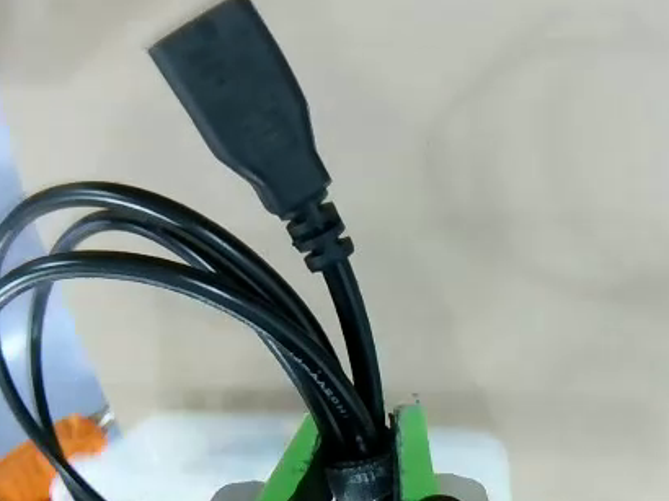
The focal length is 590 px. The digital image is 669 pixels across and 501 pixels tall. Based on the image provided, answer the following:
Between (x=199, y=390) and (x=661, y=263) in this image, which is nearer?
(x=661, y=263)

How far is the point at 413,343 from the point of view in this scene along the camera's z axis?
359 millimetres

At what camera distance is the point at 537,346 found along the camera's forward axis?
1.089 ft

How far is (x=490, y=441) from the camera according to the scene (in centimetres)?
36.0

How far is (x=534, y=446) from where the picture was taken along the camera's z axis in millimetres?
359

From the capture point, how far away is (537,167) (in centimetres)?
29.3

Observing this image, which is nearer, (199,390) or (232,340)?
(232,340)

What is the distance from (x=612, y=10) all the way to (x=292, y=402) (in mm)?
322

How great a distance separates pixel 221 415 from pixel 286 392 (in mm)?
62

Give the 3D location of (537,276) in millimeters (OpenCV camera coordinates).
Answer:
(113, 14, 316)

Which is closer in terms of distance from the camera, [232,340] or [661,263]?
[661,263]

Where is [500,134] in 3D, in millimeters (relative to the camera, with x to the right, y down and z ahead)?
(85, -60, 294)

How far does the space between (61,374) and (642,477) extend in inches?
74.53

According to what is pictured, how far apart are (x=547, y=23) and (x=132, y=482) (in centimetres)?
35.3

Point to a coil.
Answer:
(240, 95)

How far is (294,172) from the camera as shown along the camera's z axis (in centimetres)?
12.0

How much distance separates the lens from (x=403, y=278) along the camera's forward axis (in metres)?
0.34

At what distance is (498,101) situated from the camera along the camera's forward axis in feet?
0.94
